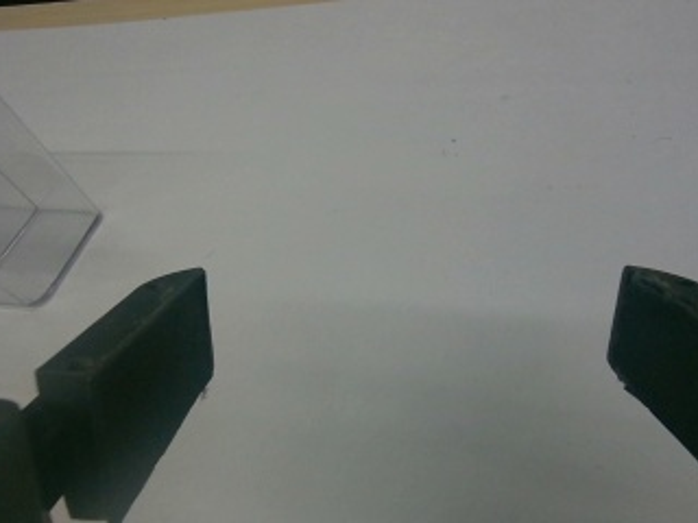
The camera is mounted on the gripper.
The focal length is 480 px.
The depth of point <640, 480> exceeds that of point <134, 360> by 61 millimeters.
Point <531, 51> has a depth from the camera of 263 millimeters.
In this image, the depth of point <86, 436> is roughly 63 millimeters.
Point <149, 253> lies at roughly 225 millimeters from the camera.
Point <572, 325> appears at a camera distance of 163 millimeters.
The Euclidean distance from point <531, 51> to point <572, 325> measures 175 millimeters.
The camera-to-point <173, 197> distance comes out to 247 millimeters.
